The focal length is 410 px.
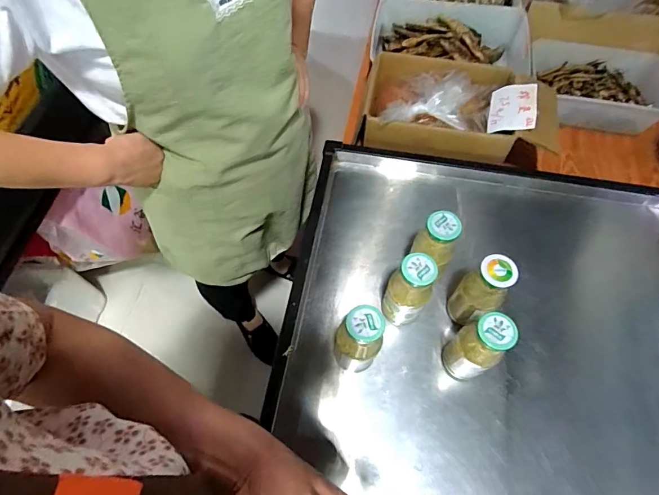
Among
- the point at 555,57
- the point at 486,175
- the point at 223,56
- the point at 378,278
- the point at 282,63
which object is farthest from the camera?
the point at 555,57

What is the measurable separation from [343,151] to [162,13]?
44.5 centimetres

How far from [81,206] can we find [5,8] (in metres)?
0.965

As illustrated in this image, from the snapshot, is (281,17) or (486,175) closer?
(281,17)

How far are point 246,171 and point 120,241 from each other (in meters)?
0.895

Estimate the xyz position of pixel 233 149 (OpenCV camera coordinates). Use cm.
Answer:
(-14.5, -14.8, 61.6)

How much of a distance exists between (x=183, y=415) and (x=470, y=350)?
0.375 m

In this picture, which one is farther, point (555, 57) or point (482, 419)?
point (555, 57)

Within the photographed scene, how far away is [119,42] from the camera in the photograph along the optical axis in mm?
458

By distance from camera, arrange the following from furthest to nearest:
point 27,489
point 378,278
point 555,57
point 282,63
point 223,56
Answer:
point 555,57, point 378,278, point 282,63, point 223,56, point 27,489

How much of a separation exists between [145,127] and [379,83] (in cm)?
61.8

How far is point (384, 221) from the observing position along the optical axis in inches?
31.60

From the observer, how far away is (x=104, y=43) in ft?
1.493

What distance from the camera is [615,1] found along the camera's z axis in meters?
0.954

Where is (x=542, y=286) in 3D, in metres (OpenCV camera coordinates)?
(0.392, 0.072, 0.751)

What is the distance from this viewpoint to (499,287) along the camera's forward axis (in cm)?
54.5

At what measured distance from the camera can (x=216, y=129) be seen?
1.916 ft

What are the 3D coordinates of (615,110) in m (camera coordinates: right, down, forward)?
(0.661, -0.317, 0.941)

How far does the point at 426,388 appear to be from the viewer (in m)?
0.649

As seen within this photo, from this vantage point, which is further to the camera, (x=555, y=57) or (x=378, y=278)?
(x=555, y=57)

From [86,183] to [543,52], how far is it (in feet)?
3.588

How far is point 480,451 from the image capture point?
1.982 feet

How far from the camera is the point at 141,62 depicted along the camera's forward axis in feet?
1.568
